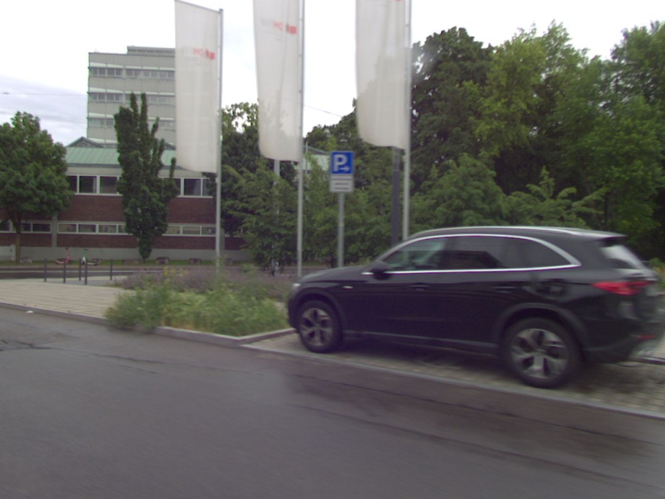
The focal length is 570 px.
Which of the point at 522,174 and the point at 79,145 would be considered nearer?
the point at 522,174

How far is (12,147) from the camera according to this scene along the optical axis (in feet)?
131

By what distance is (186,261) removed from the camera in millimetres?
48641

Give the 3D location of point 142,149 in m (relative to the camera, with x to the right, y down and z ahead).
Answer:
(-14.74, -7.55, 43.16)

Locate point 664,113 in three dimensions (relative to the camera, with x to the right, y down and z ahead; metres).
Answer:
(23.65, -9.52, 43.62)

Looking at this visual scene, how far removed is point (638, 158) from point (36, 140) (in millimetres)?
43330

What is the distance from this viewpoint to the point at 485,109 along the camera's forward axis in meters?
50.7

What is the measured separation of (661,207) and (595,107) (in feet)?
31.9

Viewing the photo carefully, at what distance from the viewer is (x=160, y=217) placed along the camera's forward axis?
142 ft

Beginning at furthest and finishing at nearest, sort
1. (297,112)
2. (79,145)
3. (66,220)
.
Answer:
(79,145) > (66,220) > (297,112)

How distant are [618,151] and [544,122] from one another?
9.70 metres

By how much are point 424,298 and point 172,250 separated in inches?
1736

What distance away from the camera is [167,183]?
4402 centimetres

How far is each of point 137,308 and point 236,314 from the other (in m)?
1.95

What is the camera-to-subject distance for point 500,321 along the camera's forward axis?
6.35m

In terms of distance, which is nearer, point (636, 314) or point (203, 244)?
point (636, 314)

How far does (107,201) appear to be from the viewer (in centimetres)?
4729

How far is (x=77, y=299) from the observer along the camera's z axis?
44.7 feet

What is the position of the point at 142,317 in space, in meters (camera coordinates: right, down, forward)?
(-3.36, 1.17, 9.89)

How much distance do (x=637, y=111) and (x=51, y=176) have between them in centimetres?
4193

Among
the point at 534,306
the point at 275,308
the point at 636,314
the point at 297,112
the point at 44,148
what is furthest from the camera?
the point at 44,148

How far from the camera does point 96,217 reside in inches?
1859

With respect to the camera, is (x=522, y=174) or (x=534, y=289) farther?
(x=522, y=174)
